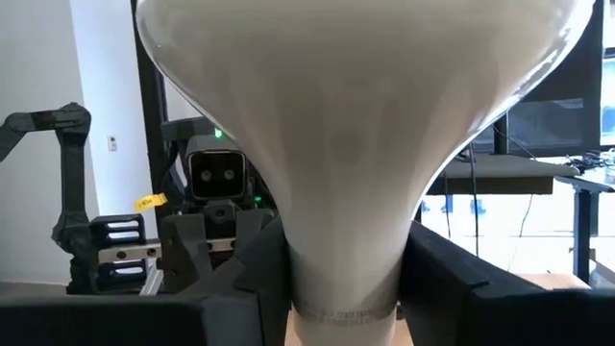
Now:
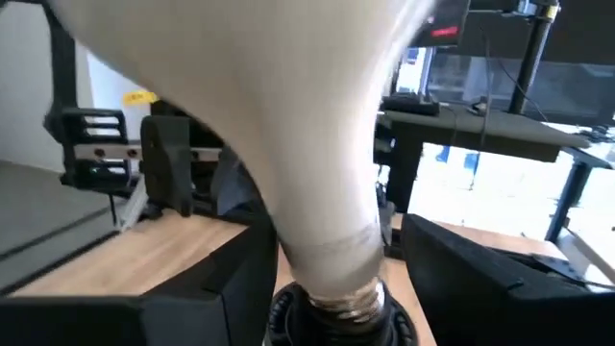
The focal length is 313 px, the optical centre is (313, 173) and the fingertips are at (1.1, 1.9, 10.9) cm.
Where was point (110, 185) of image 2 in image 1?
[130, 285]
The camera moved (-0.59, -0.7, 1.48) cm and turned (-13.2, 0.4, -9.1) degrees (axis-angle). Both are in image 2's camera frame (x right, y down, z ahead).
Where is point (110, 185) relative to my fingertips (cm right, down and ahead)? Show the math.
Same point in image 1: (130, 285)
Lens distortion: too large to triangulate
Estimated depth ≈ 22.7 cm
Right of the camera ≈ -14.9 cm
Down from the camera ≈ 0.8 cm
From the fingertips = (right, down, depth) - fingertips = (-14.9, 0.8, 22.7) - (1.1, 1.9, 10.9) = (-16.0, -1.1, 11.8) cm
Would closing now pinch that exact spot? no
